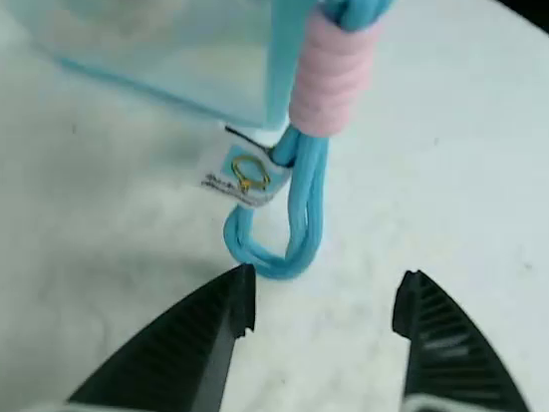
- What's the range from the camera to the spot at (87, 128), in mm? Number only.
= 243
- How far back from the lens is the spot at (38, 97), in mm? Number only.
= 245
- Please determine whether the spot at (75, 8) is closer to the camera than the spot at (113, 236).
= no
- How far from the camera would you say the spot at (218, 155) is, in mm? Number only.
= 159
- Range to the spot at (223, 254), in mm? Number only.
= 225
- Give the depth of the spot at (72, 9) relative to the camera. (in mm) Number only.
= 272
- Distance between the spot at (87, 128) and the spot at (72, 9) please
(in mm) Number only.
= 83
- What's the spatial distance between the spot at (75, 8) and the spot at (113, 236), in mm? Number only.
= 149
